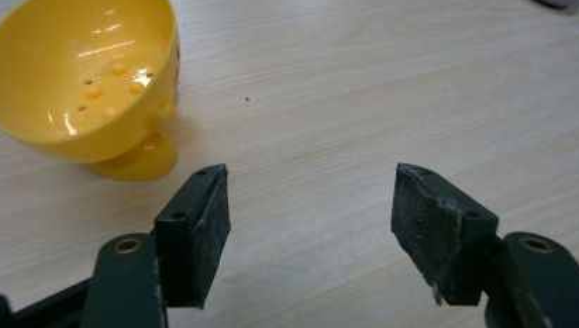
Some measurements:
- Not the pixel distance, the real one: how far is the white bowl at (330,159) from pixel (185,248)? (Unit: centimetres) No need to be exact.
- I can't answer that: there isn't a white bowl in the photo.
- is pixel (440,121) nearer to camera compared to the bowl at (88,79)
(yes/no)
- no
